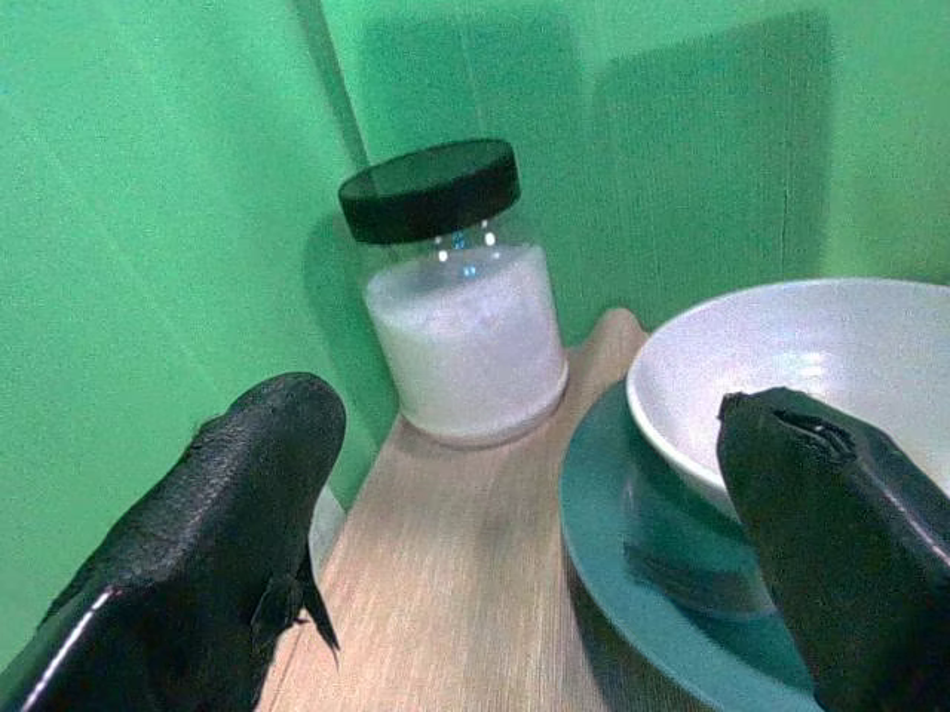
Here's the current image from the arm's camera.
Teleop here, how wide is the jar so I can set the jaws, in inches? Reply in plain English. I'd put it at 3.9 in.
What would a ruler say the jar is, lengthwise, in inches? Reply in plain English. Around 6.7 in, longest side.
Estimate how far from the lens the plate @ column 618, row 488 is. (Unit: inches) Reply in plain English. 10.1 in from the camera.
